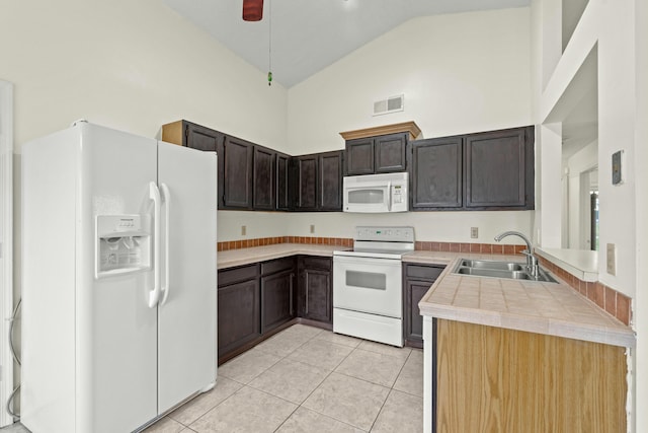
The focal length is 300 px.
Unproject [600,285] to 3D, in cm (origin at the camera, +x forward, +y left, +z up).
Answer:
(126, -118, -29)

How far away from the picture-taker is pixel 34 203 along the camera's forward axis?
177 cm

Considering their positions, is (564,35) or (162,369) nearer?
(162,369)

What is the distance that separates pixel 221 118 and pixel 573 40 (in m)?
3.15

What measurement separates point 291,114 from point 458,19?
8.05 ft

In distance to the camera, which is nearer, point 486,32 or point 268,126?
point 486,32

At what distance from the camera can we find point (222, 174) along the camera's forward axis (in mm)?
2924

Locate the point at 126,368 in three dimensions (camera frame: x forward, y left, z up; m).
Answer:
(1.67, 1.12, -0.86)

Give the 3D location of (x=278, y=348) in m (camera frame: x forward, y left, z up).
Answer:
(3.00, 0.46, -1.33)

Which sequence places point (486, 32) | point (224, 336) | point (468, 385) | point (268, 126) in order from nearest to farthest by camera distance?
point (468, 385)
point (224, 336)
point (486, 32)
point (268, 126)

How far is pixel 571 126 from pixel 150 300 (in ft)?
12.0

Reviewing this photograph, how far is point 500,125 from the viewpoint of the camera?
321cm

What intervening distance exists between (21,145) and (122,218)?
1.01 metres

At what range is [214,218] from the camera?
2.24 metres

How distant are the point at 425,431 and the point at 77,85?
3145mm

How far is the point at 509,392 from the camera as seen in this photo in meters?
1.23

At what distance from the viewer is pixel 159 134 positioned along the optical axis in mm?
2771

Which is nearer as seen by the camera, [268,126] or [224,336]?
[224,336]

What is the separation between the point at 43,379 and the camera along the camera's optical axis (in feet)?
5.59

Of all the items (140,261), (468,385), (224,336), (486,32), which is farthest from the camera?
(486,32)

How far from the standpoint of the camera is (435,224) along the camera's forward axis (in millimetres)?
3539

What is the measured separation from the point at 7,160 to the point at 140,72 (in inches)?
49.2

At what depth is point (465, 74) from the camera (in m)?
3.38
